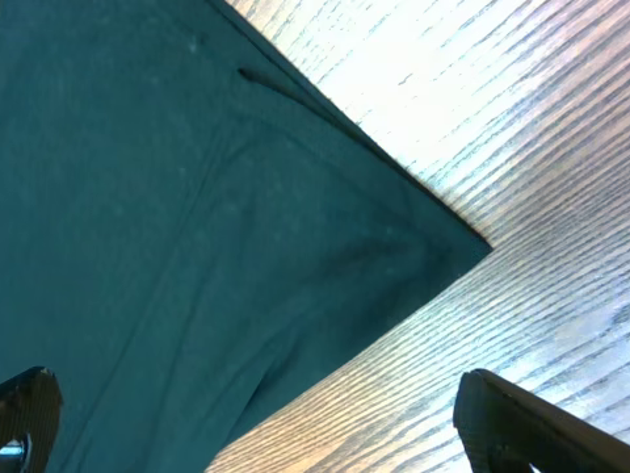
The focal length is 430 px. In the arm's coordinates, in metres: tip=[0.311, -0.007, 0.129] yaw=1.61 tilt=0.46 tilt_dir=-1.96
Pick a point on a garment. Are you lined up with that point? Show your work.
Garment: at (177, 242)
Going straight down, the gripper lands at: (371, 244)
Offset right in the picture ≈ -0.121 m
Offset up in the picture ≈ -0.013 m
Picture right, in the arm's axes = (cos(yaw), sin(yaw)) = (cos(1.61), sin(1.61)) = (-0.039, 0.999)
Picture up, in the arm's axes = (-sin(yaw), cos(yaw)) = (-0.999, -0.039)
Move = offset right × picture right + offset up × picture up = -0.121 × (-0.039, 0.999) + (-0.013) × (-0.999, -0.039) = (0.018, -0.120) m
New position = tip + move = (0.311, -0.007) + (0.018, -0.120) = (0.329, -0.127) m
Length of the move = √(0.018² + (-0.120)²) = 0.121 m
Lined up (within 0.02 m)? 0.121 ≥ 0.02, so no
